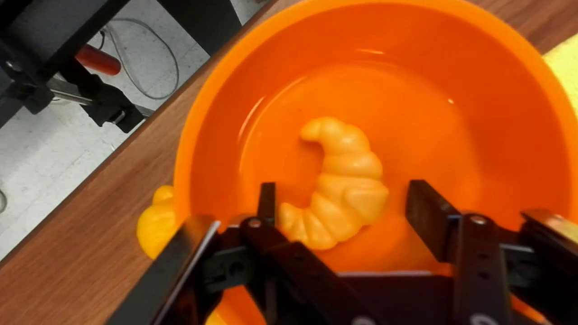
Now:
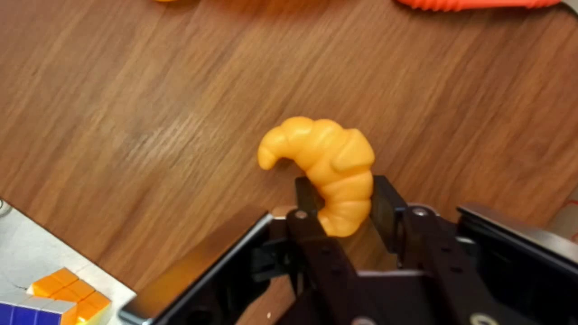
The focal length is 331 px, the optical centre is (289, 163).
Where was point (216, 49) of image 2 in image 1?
out of view
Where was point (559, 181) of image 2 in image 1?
out of view
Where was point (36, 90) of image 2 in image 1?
out of view
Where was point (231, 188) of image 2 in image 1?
out of view
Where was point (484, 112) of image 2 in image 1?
out of view
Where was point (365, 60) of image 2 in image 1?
out of view
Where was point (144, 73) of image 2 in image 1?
out of view
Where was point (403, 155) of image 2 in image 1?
out of view
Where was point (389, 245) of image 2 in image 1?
on the gripper
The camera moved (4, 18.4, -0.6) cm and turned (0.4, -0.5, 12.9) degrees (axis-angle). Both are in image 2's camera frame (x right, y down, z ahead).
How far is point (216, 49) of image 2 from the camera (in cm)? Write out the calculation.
Same point in image 1: out of view, so can't triangulate
Depth by eye ≈ 18.4 cm
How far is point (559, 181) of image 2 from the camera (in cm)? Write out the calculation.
Same point in image 1: out of view, so can't triangulate
Depth by eye ≈ 17.8 cm
